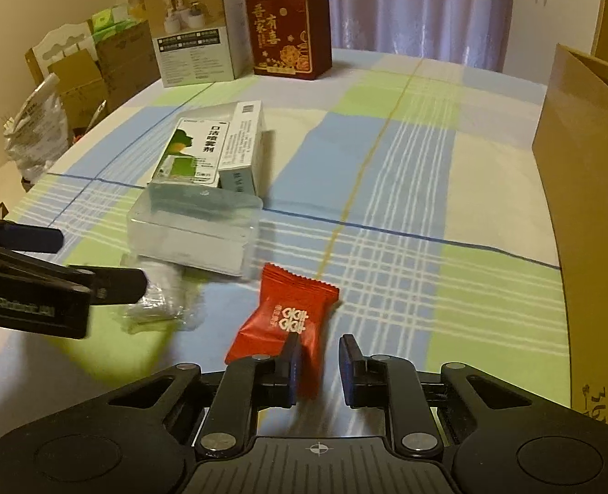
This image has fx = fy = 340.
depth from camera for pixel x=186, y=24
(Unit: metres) 0.411 metres
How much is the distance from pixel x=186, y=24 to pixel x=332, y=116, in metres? 0.282 metres
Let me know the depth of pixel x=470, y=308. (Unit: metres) 0.189 metres
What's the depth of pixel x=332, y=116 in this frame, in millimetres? 365 millimetres
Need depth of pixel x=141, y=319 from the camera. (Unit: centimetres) 19.3 centimetres
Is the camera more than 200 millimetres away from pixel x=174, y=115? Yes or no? yes
